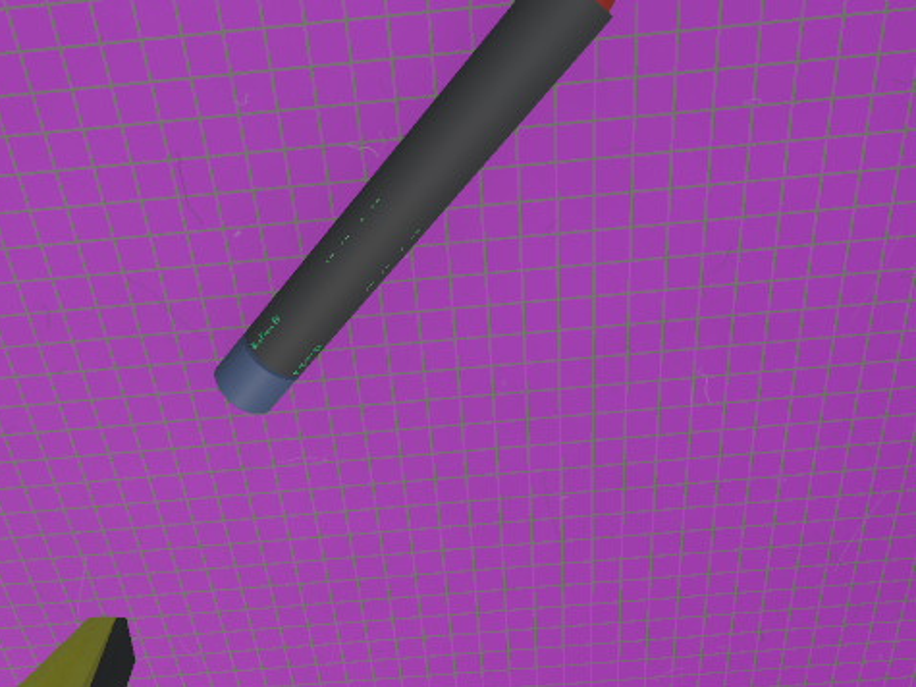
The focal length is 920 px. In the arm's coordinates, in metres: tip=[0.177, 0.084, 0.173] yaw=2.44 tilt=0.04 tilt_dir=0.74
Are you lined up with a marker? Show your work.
Marker: at (409, 193)
Spot straight below the gripper: (464, 201)
Error right in the picture ≈ -0.012 m
Error up in the picture ≈ 0.008 m
Picture right, in the arm's axes = (cos(yaw), sin(yaw)) = (cos(2.44), sin(2.44)) = (-0.764, 0.645)
Picture up, in the arm's axes = (-sin(yaw), cos(yaw)) = (-0.645, -0.764)
Move = error right × picture right + error up × picture up = -0.012 × (-0.764, 0.645) + 0.008 × (-0.645, -0.764) = (0.004, -0.014) m
New position = tip + move = (0.177, 0.084) + (0.004, -0.014) = (0.181, 0.070) m
Distance to move = √(0.004² + (-0.014)²) = 0.015 m
Lined up (within 0.02 m)? 0.015 < 0.02, so yes
